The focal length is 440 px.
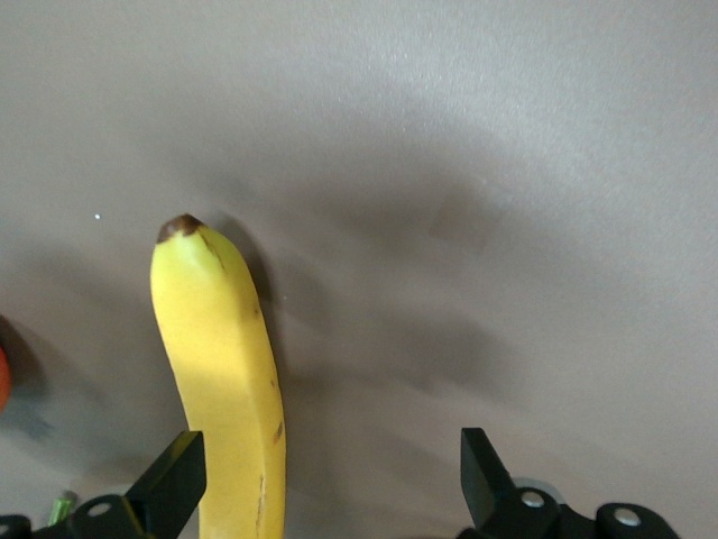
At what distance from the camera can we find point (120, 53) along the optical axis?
0.569 feet

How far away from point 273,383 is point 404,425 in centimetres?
6.7

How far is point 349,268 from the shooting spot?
18.9 centimetres

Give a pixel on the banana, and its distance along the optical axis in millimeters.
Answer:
[224,371], 172 millimeters

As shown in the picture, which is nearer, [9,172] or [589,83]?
[589,83]

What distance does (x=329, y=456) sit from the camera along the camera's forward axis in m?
0.22

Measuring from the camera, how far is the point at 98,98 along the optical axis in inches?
7.10

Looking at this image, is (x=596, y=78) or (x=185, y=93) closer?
(x=596, y=78)

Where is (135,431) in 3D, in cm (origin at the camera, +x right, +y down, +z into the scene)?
(-12.4, 8.6, 23.5)

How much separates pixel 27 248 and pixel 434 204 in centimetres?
19.4

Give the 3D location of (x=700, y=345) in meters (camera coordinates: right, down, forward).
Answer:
(0.140, 0.029, 0.178)

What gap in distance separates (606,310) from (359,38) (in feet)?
0.48

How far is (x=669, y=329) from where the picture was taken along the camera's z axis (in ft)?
0.58

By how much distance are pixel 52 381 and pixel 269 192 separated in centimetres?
16.4

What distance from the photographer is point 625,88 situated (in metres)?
0.15

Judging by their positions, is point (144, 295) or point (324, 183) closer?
point (324, 183)

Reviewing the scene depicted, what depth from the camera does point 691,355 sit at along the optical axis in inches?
7.09

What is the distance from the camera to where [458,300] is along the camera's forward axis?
0.612 feet
